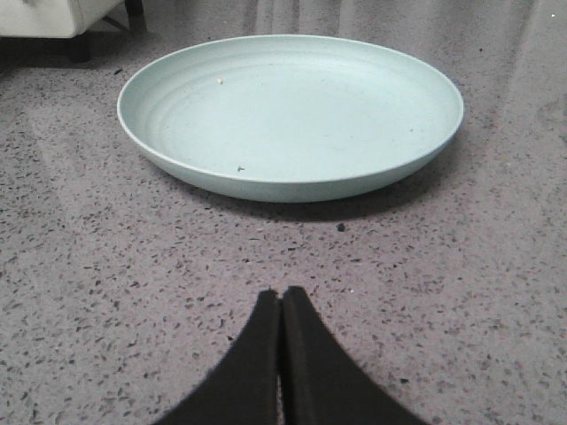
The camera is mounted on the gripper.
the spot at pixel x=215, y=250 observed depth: 191 millimetres
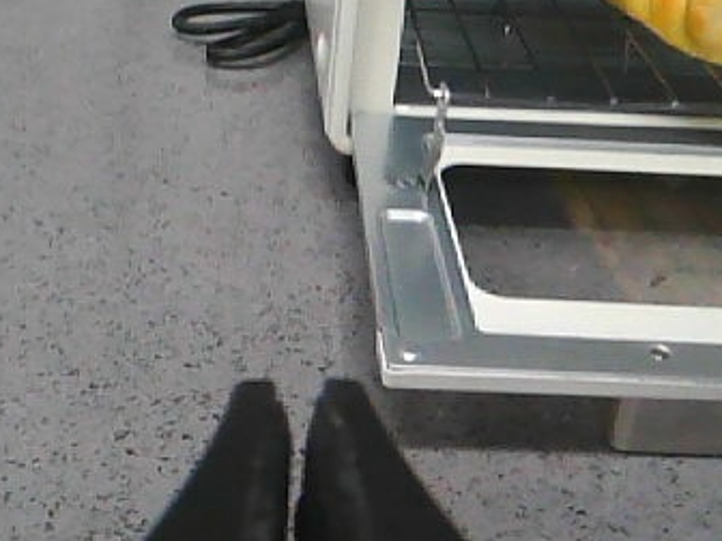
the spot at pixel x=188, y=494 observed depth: 89 millimetres
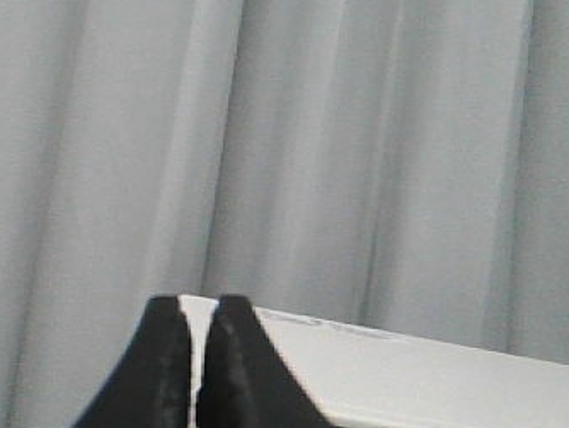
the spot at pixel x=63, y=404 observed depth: 729 millimetres
